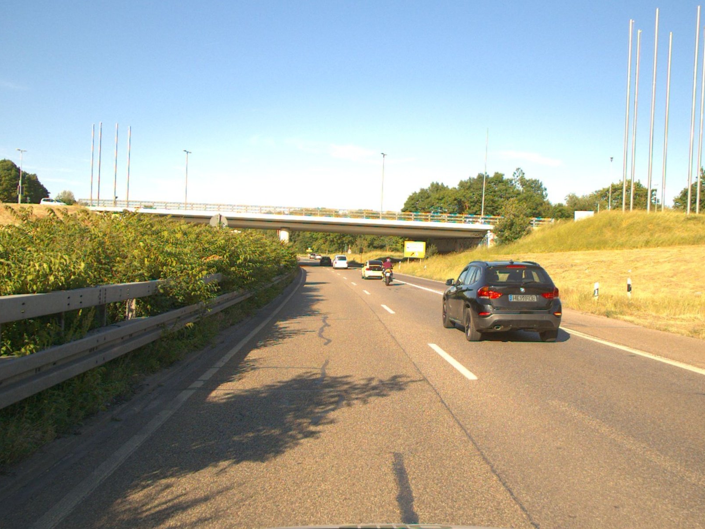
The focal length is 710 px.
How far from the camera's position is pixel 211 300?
39.7 feet

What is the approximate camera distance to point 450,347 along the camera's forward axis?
12843 millimetres

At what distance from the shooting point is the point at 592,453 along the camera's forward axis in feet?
19.1

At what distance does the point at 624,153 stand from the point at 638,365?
66.1 metres

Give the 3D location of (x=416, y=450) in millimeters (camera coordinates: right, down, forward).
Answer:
(527, 1457, 5848)

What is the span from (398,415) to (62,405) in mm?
3127

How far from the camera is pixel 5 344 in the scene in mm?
5933

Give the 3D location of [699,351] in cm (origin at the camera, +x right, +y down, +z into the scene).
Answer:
(623, 148, 1273)

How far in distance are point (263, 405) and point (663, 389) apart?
494cm

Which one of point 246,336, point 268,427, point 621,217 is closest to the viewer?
point 268,427

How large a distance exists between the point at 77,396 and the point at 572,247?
2457 inches

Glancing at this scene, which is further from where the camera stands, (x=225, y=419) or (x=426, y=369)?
(x=426, y=369)

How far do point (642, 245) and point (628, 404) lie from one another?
57.9 m

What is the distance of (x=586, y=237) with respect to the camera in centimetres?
6453

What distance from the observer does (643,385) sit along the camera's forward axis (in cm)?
901

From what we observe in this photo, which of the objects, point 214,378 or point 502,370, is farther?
point 502,370

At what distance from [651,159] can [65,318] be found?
69625 millimetres

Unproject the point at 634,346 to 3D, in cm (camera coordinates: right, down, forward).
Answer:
(532, 147, 1339)

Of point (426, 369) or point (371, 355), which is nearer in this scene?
point (426, 369)

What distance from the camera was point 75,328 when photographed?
7895 mm

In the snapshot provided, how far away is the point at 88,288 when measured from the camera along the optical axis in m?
8.10

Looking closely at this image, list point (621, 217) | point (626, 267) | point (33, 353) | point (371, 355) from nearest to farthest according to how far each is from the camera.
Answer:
point (33, 353), point (371, 355), point (626, 267), point (621, 217)

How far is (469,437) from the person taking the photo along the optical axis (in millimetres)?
6325
